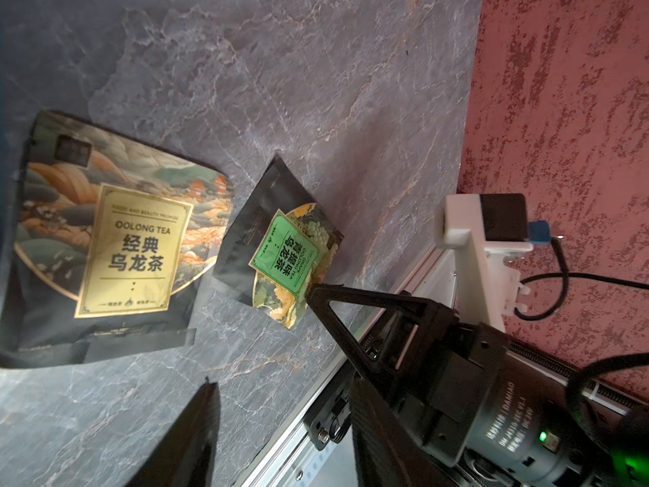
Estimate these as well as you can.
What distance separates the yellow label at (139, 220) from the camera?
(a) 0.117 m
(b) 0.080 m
a

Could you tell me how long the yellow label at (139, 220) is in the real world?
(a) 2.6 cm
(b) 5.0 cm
b

